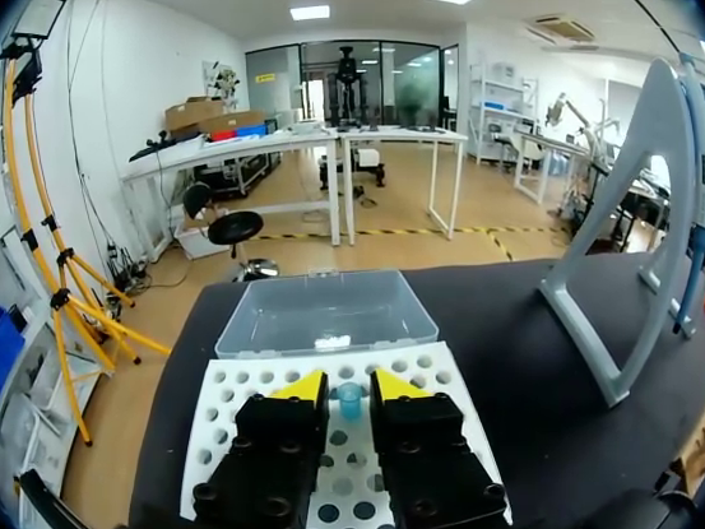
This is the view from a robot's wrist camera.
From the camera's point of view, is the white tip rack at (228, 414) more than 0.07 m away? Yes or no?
yes
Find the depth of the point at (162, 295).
1.43 m
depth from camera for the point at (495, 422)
0.15 m
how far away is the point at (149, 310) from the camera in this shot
1.31 m
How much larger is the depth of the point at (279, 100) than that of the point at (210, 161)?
3.22 m
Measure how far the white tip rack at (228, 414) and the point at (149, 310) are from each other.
1.72 m
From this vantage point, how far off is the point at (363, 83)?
2.46 m
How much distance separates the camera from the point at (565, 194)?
2.42 m
